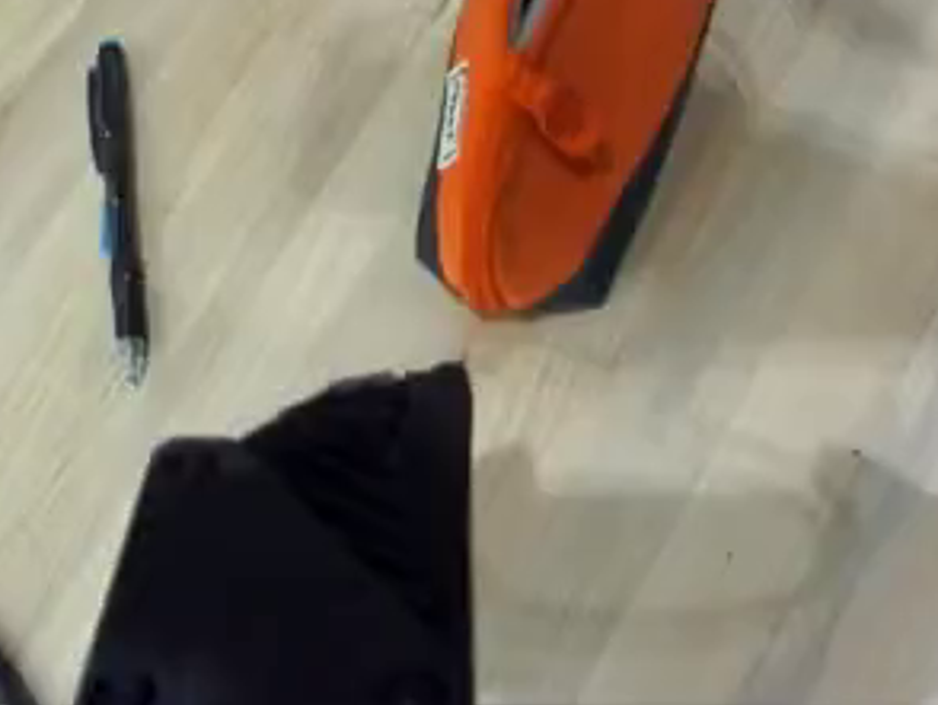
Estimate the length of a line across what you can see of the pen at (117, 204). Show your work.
Actual span ~ 14.2 cm
Opposite edges: (104, 42), (132, 383)
Apparent span = sqrt((132 - 104)**2 + (383 - 42)**2) = 342 px
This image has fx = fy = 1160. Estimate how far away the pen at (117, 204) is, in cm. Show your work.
Distance from the camera = focal length * actual span / apparent span = 1160 * 14.2 / 342 = 48.2 cm
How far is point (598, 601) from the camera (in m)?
0.41
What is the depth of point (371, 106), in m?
0.47
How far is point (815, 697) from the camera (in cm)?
40.0
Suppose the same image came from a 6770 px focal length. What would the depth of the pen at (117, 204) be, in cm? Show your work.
Distance from the camera = focal length * actual span / apparent span = 6770 * 14.2 / 342 = 281.1 cm
